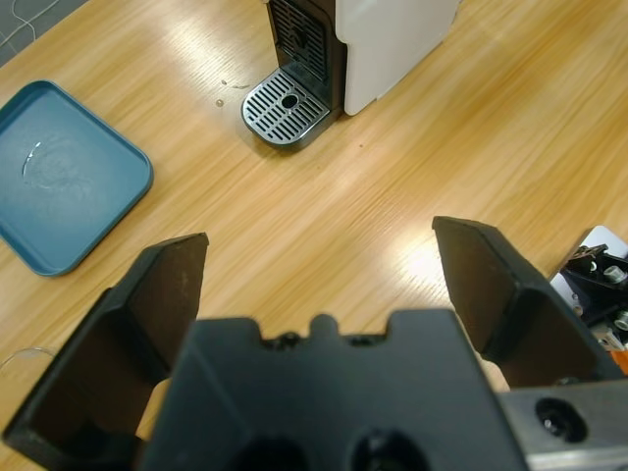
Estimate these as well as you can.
Question: Measure how far the tray at (x=65, y=177) and the coffee machine at (x=367, y=44) are from each other. Measure in centimetres.
Answer: About 36.0cm.

Question: Checking: how far is the tray at (x=65, y=177) from my camera right now? Measure in centimetres.
Answer: Roughly 33.5cm from the viewpoint.

Question: Distance of the spot at pixel (x=490, y=408) relative to the spot at pixel (x=538, y=335)? Measure in centimetres.
Answer: The distance is about 4.3cm.

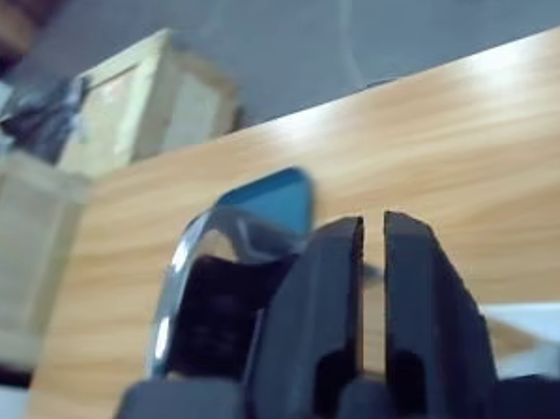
Question: Measure how far the spot at pixel (x=349, y=23) and the spot at pixel (x=103, y=307) are from each other. Measure in centimetres.
Answer: About 146.4cm.

Question: Checking: how far is the spot at pixel (x=66, y=34) from my camera right now? Measure in centimetres.
Answer: Roughly 386.2cm from the viewpoint.

Question: Distance of the spot at pixel (x=309, y=0) relative to the spot at pixel (x=66, y=34)? Measure in centimetres.
Answer: The distance is about 223.4cm.

